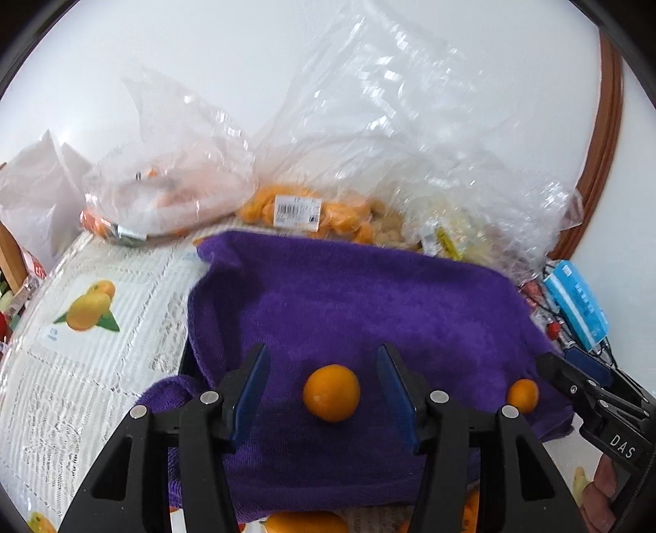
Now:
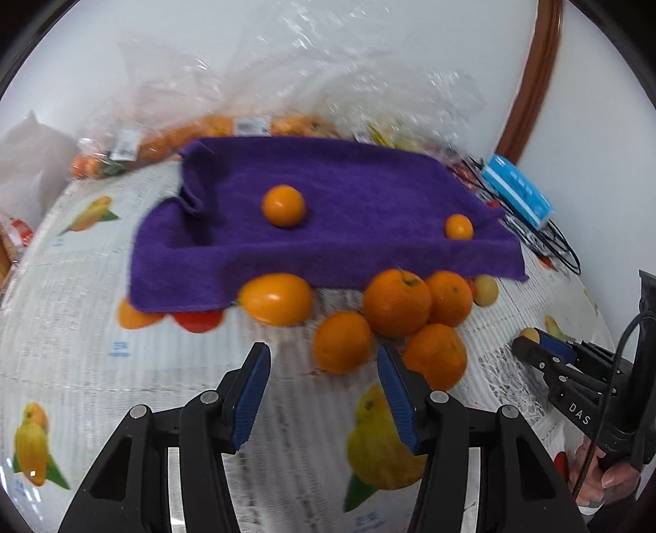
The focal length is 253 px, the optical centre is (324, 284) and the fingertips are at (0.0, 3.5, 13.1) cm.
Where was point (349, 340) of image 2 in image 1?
out of view
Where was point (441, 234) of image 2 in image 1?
[503, 398]
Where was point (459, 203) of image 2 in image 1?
[526, 345]
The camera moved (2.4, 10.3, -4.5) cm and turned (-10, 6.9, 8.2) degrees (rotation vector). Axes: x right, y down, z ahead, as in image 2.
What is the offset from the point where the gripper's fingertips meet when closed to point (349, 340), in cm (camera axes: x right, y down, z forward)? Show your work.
Same point in image 1: out of view, so can't triangulate
Depth ≈ 12.6 cm
Right of the camera = (x - centre x) * depth / focal length = (349 - 324) * 12.6 / 253 = 1.2 cm
Down from the camera = (y - centre y) * depth / focal length = (340 - 284) * 12.6 / 253 = 2.8 cm
Offset = (right, down, depth) - fingertips = (1.2, 2.8, 12.6) - (0.0, 3.5, 13.1) = (1.2, -0.7, -0.5) cm
Between the fingers? yes
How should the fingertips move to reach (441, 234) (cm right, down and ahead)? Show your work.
Same point in image 1: (503, 398)
Lens distortion: too large to triangulate
Depth ≈ 24.5 cm
Right of the camera ≈ 12.6 cm
Down from the camera ≈ -5.4 cm
Offset = (right, down, depth) - fingertips = (12.6, -5.4, 24.5) - (0.0, 3.5, 13.1) = (12.6, -8.9, 11.4) cm
Between the fingers? no
